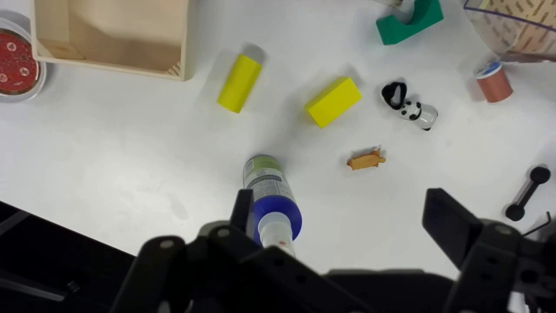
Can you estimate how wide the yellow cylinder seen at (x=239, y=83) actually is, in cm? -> 2.8 centimetres
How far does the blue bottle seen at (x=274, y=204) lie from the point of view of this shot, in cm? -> 25.9 centimetres
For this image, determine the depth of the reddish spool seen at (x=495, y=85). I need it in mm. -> 385 millimetres
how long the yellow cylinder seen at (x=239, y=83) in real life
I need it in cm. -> 5.9 centimetres
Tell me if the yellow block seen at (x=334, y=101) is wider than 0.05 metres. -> no
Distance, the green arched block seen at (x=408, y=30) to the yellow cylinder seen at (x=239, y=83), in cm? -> 19.2 centimetres
